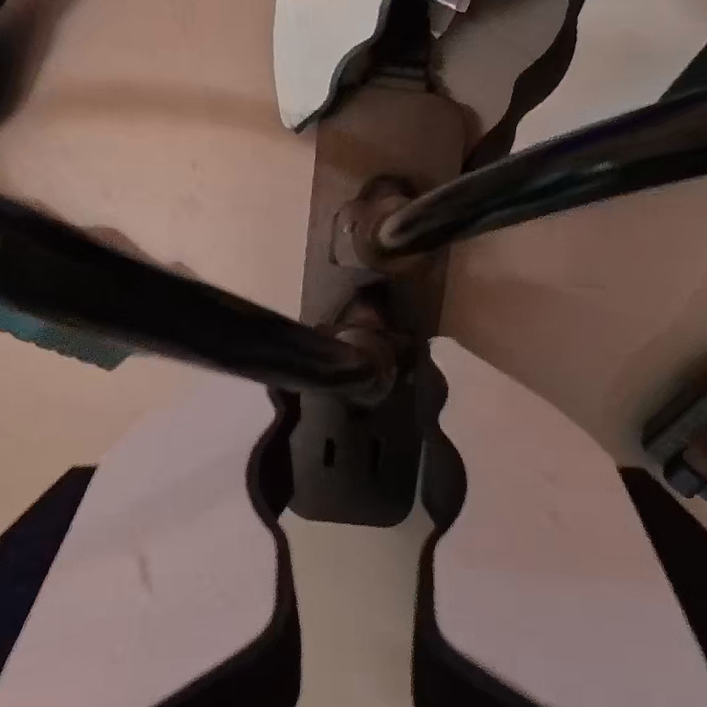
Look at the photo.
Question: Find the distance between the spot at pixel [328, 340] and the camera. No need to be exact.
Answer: 8 centimeters.

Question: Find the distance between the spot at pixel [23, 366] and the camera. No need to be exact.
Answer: 22 centimeters.

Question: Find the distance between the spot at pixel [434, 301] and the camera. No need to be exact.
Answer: 20 centimeters.

